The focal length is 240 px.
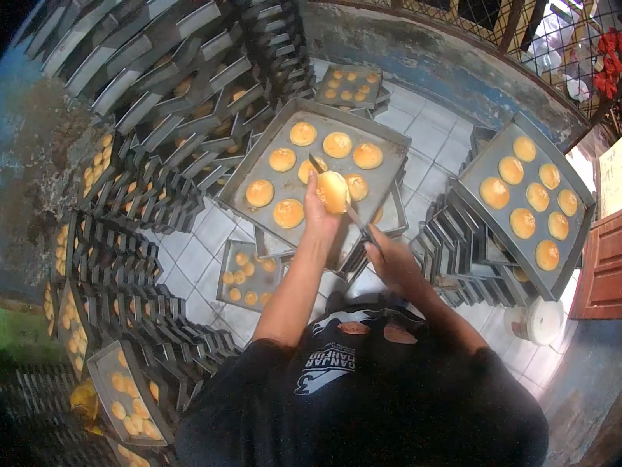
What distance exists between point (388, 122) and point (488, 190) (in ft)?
4.648

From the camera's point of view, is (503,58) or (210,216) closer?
(503,58)

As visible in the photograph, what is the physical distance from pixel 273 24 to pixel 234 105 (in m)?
0.939

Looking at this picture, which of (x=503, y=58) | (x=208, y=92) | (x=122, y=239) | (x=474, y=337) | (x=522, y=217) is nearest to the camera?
(x=474, y=337)

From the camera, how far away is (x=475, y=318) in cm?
125.1

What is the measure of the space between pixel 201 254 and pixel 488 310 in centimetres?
207.2

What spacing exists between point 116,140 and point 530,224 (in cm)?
181.2

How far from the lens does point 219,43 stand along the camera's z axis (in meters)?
0.505

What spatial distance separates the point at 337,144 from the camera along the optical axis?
68.4 cm

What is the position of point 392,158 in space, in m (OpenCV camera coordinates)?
(0.241, -0.226, 0.663)

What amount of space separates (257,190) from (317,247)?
0.334 m

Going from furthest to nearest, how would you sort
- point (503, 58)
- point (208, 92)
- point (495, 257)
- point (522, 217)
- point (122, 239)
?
1. point (122, 239)
2. point (503, 58)
3. point (208, 92)
4. point (495, 257)
5. point (522, 217)

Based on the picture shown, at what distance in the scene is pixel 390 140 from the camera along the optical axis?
27.16 inches

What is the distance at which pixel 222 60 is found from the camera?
0.614m

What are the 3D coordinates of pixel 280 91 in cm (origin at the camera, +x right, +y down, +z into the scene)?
(-22.4, -98.8, 145.4)

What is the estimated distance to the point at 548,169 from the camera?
17.99 inches

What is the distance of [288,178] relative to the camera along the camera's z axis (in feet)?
2.422

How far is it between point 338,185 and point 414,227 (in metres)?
1.180

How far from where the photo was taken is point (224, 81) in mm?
629

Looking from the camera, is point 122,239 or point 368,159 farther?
point 122,239

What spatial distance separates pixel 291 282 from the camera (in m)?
0.432

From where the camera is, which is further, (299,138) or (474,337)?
(299,138)

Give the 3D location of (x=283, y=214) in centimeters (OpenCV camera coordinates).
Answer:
(-7.7, -5.3, 66.8)
